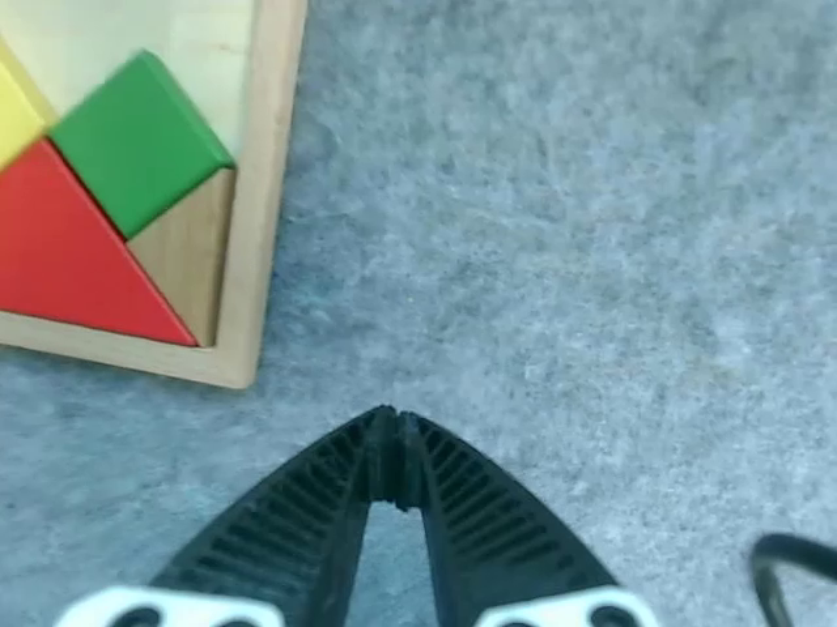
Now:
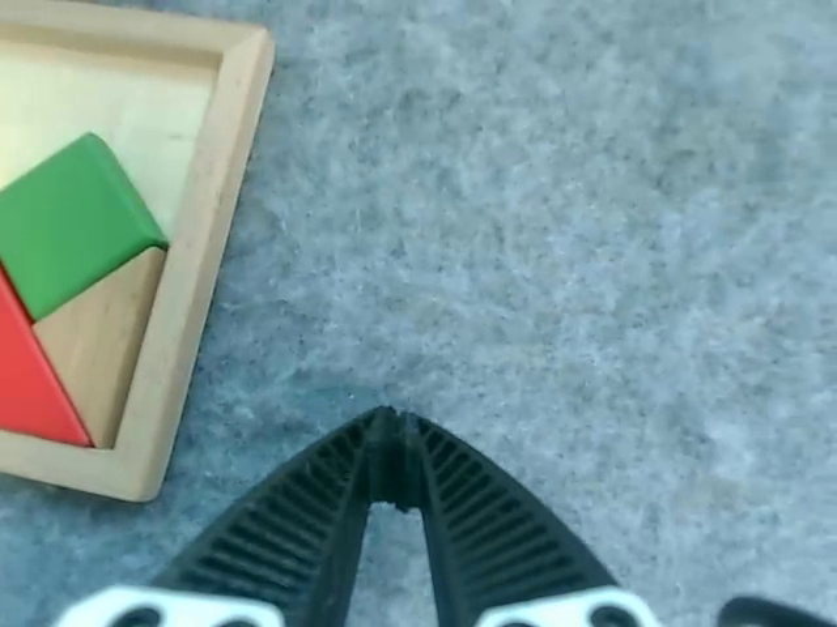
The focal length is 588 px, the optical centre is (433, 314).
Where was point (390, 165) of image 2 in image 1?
[436, 75]
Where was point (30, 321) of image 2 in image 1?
[123, 239]
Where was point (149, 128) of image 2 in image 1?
[197, 39]
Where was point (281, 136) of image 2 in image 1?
[328, 45]
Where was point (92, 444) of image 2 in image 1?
[196, 343]
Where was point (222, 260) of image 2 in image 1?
[284, 176]
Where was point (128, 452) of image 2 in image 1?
[226, 349]
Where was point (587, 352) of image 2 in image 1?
[617, 258]
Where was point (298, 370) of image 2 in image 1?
[363, 277]
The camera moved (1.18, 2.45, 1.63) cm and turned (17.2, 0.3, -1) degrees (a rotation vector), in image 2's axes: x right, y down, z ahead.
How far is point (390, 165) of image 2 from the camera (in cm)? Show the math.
Match in image 1: (436, 75)
Lens distortion: small
With the camera's turn undone = (436, 75) rotated by (-17.2, -0.3, 1) degrees = (435, 263)
Shift in y = 263 - 165 = 98 px
Pixels from centre = 263 - 314 = -51 px
Depth = (focal length * move down - pixels from centre * move ahead) / shift = (588 * 2.45 - (-51) * 1.63) / 98 = (1440.6 - (-83.13)) / 98 = 1523.73 / 98 = 15.5 cm
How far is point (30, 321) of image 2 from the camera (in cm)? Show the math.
Match in image 1: (123, 239)
Lens distortion: small
With the camera's turn undone = (123, 239) rotated by (-17.2, -0.3, 1) degrees = (117, 411)
Shift in y = 411 - 321 = 90 px
Pixels from centre = 411 - 314 = 97 px
Depth = (focal length * move down - pixels from centre * move ahead) / shift = (588 * 2.45 - 97 * 1.63) / 90 = (1440.6 - 158.11) / 90 = 1282.49 / 90 = 14.2 cm
